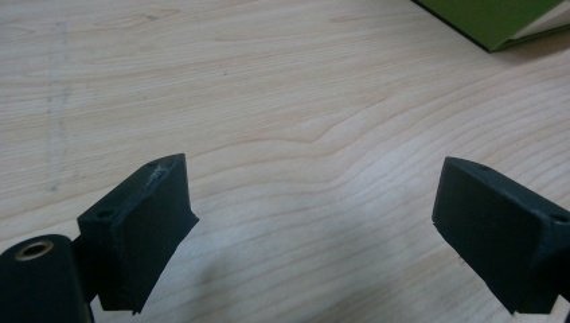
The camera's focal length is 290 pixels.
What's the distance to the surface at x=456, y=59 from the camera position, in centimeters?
20 centimeters
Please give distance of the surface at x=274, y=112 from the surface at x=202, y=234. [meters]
0.08 meters
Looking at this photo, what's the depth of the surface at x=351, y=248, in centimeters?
12 centimeters
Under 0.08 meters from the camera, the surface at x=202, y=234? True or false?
false
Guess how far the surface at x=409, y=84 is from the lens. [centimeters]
18 centimeters
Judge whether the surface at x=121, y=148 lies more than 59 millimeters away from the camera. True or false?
true
